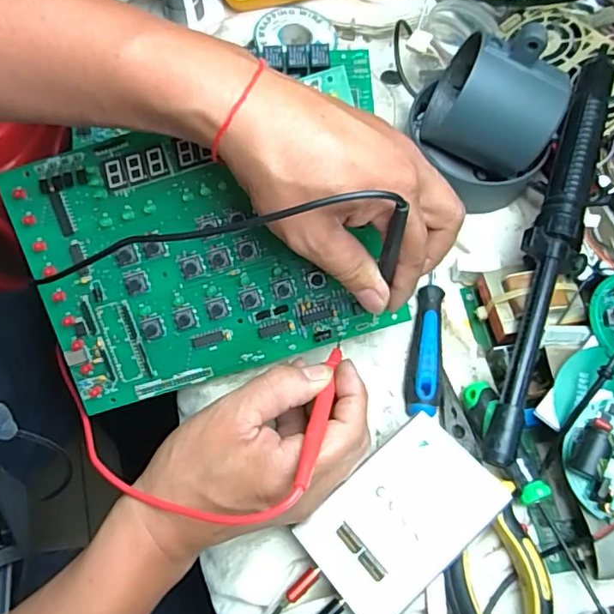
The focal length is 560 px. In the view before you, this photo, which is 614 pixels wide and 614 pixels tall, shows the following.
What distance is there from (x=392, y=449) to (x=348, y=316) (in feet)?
0.28

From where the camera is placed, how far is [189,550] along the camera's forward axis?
0.30 m

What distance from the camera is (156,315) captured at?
349mm

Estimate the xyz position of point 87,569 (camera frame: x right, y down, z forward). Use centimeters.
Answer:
(-11.1, 13.3, 28.2)

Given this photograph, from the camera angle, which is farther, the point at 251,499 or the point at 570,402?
the point at 570,402

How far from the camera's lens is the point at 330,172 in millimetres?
251

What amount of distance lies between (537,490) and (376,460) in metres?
0.09

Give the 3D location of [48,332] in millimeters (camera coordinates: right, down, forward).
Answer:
(-251, 24, 535)

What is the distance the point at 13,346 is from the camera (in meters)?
0.52

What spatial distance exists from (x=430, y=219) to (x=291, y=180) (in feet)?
0.28

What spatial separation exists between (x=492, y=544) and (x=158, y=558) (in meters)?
0.20

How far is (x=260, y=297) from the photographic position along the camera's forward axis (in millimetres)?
349

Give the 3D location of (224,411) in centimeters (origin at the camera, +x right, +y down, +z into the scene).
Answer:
(-4.4, 5.5, 29.5)

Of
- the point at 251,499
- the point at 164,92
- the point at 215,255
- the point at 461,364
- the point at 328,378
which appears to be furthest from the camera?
the point at 461,364

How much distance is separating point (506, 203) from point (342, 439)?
0.837 feet

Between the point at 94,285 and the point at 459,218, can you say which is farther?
the point at 94,285

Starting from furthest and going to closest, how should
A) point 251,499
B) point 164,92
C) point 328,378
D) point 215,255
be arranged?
point 215,255 > point 328,378 > point 251,499 > point 164,92

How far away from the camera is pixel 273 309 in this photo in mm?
350

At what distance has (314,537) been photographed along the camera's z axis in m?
0.31

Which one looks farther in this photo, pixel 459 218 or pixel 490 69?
pixel 490 69

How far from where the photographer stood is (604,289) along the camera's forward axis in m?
0.36

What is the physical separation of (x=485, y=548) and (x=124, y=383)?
0.24 meters

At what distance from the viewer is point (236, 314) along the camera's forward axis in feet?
1.15
